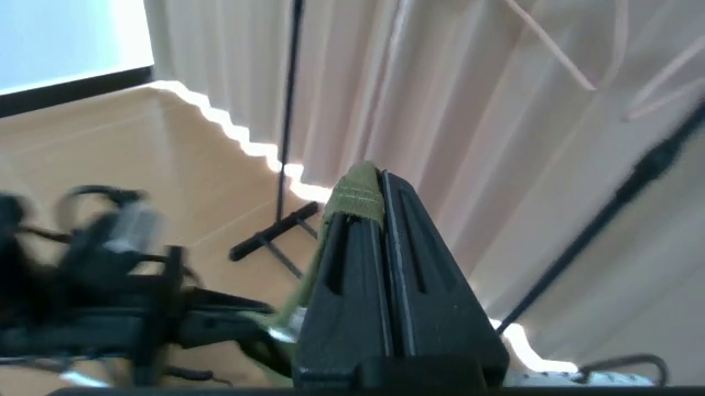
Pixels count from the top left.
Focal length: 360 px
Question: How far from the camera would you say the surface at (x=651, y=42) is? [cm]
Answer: 62cm

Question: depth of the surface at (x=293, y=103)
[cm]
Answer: 122cm

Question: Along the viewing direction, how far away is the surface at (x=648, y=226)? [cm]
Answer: 79cm

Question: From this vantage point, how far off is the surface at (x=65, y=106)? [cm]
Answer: 157cm

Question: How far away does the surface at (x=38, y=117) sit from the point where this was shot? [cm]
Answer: 150cm

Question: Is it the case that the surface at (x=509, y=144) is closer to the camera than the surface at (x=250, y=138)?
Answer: Yes

